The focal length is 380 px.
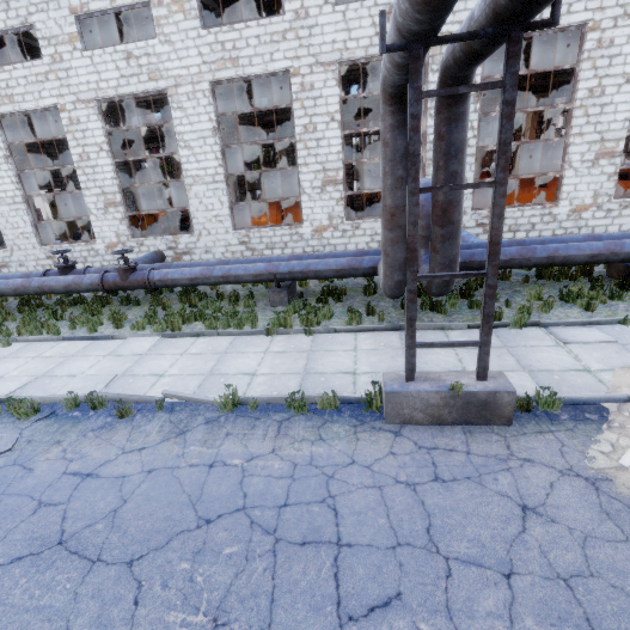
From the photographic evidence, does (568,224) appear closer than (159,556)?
No

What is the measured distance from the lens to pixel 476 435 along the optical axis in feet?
17.8

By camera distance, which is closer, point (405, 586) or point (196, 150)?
point (405, 586)

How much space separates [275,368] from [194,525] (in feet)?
12.4

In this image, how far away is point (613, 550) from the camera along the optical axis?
3.73m

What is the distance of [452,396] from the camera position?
5480 millimetres

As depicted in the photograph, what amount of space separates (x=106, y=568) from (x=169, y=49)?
50.9 feet

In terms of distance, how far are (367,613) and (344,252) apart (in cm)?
977

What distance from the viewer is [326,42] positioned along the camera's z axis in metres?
12.9

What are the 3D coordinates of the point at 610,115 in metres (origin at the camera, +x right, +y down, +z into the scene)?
(9.27, -6.26, 12.90)

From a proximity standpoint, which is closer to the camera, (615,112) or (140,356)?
(140,356)

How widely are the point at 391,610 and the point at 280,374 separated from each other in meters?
4.64

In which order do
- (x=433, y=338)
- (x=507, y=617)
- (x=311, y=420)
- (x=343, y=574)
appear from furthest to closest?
(x=433, y=338), (x=311, y=420), (x=343, y=574), (x=507, y=617)

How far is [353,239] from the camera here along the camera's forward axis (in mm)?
15016

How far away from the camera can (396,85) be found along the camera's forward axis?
6552 millimetres

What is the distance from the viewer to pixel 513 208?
46.2 ft

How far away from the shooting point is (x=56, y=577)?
3709mm

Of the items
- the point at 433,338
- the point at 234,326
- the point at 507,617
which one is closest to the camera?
the point at 507,617

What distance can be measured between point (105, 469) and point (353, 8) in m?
14.5

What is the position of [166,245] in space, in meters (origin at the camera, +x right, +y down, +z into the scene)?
(-6.25, -2.87, 15.86)

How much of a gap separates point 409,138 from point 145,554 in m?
5.54

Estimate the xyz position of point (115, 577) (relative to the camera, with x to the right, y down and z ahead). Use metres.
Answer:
(-2.04, 2.69, 3.68)

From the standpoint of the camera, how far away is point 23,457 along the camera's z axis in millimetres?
5581
